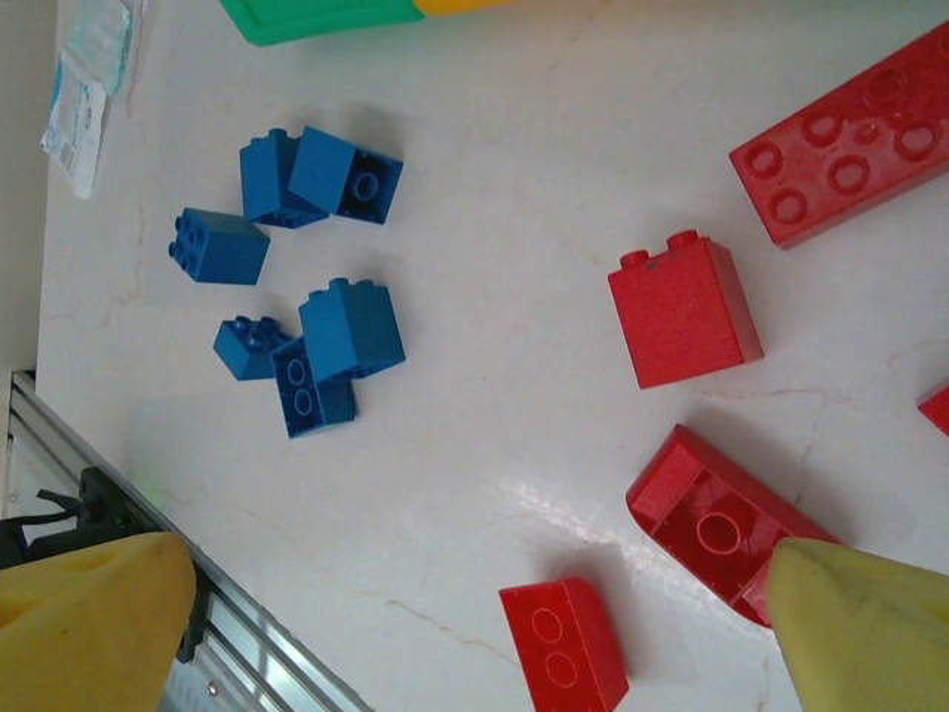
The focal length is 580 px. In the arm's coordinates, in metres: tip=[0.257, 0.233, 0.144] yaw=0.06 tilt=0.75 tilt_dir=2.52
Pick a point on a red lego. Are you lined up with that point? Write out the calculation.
Red lego: pixel (868, 141)
Spot straight below the gripper: (685, 455)
Offset right in the image: about 0.047 m
Offset up in the image: about 0.089 m
Image right, in the arm's axes = (cos(yaw), sin(yaw)) = (cos(0.06), sin(0.06)) = (0.998, 0.060)
Image up, in the arm's axes = (-sin(yaw), cos(yaw)) = (-0.060, 0.998)
Move = offset right * image right + offset up * image up = 0.047 * (0.998, 0.060) + 0.089 * (-0.060, 0.998) = (0.042, 0.092) m
Target = tip + move = (0.257, 0.233) + (0.042, 0.092) = (0.299, 0.325) m
Distance to move = sqrt(0.042^2 + 0.092^2) = 0.101 m
Lined up (within 0.02 m)? 0.101 >= 0.02, so no
